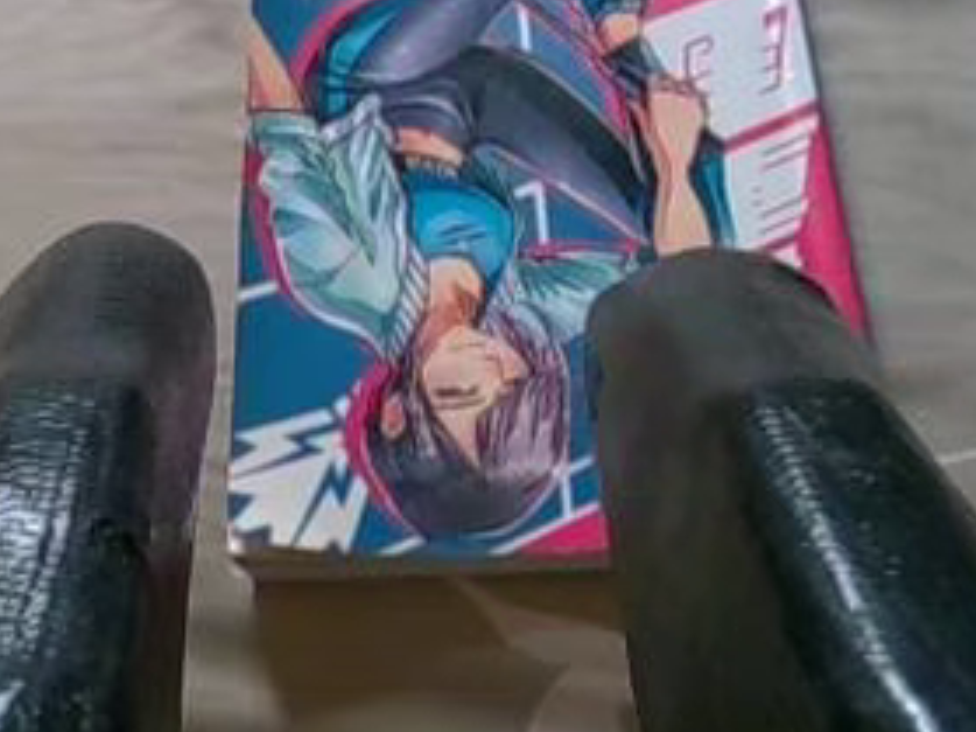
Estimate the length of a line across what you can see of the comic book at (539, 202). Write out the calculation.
True size ≈ 14.9 cm
Edge pixels: (244, 211), (838, 193)
Size in pixels = √((838 - 244)² + (211 - 193)²) = 594 px
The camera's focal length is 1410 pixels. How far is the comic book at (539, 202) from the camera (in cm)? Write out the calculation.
Depth = focal length · true size / size in pixels = 1410 · 14.9 / 594 = 35.4 cm
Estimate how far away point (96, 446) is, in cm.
6.9
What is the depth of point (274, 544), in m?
0.324
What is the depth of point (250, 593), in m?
0.331
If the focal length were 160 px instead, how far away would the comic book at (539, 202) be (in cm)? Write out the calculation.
Depth = focal length · true size / size in pixels = 160 · 14.9 / 594 = 4.0 cm
